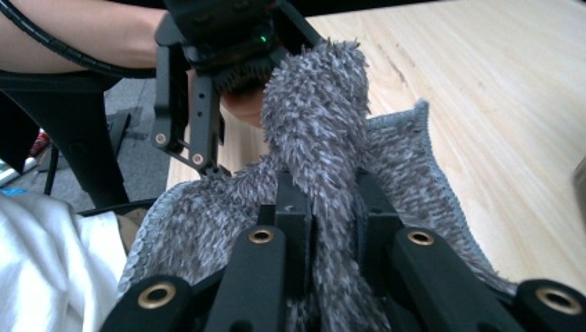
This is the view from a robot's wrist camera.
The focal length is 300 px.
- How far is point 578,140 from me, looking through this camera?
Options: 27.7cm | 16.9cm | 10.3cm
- 27.7cm
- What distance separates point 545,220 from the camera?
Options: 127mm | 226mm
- 226mm
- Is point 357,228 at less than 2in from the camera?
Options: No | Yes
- No
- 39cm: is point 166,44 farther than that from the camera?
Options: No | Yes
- No
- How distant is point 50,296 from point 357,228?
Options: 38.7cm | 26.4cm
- 26.4cm
